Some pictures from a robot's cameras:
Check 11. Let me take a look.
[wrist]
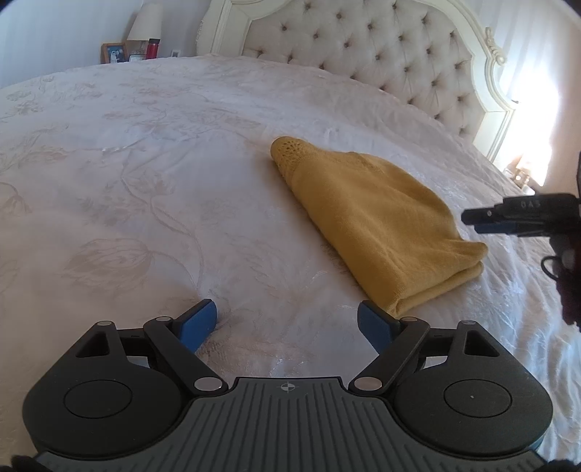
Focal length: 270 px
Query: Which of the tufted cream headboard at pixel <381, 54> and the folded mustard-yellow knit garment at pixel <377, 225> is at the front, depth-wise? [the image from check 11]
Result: folded mustard-yellow knit garment
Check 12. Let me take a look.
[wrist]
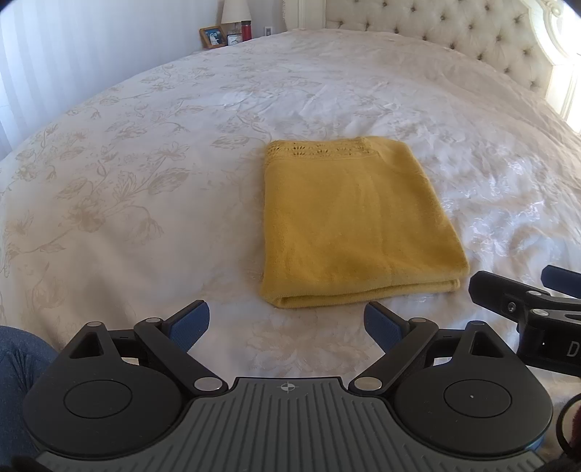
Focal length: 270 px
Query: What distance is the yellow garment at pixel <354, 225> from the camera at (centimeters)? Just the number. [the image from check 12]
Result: 24.4
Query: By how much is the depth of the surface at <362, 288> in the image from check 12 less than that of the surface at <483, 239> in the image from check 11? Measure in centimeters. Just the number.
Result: 14.6
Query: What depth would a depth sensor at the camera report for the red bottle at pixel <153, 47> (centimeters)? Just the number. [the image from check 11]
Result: 93.3
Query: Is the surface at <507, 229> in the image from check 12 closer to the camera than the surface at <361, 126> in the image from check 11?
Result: yes
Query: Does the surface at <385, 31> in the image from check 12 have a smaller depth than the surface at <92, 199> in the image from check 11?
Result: no
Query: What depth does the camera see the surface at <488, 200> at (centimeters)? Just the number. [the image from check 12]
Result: 31.1
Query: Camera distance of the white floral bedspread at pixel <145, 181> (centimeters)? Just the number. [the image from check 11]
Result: 20.2
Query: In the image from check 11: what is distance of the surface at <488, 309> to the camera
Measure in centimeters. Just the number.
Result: 21.0
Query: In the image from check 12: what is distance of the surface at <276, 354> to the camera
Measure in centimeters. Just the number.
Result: 18.7
